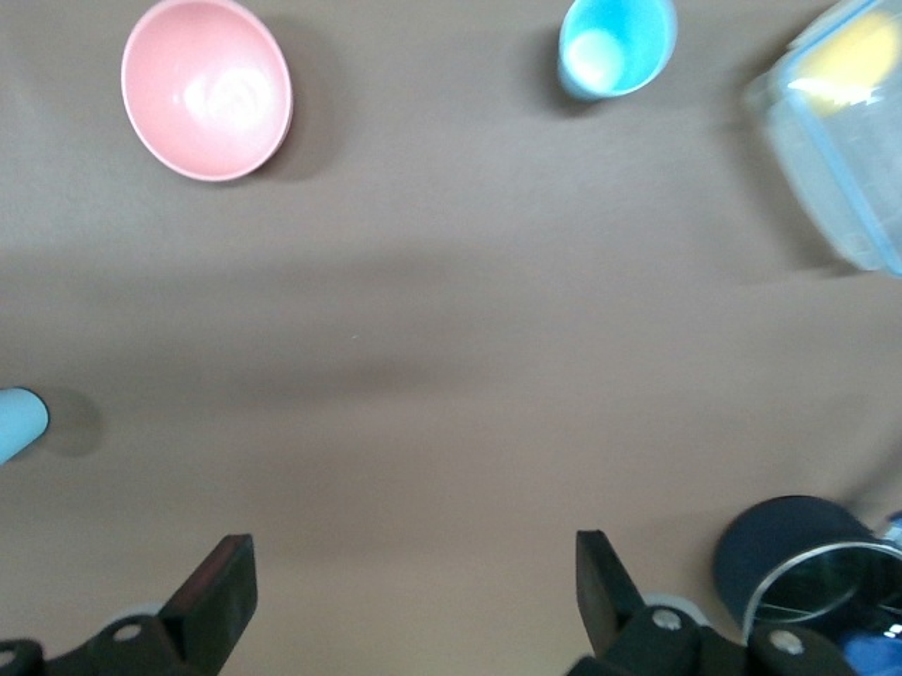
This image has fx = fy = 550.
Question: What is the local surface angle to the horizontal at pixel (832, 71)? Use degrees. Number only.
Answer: 11

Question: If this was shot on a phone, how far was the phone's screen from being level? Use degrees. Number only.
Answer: 15

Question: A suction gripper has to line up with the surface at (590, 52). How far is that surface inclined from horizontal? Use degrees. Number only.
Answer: 1

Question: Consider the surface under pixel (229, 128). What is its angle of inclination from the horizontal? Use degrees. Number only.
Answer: 8

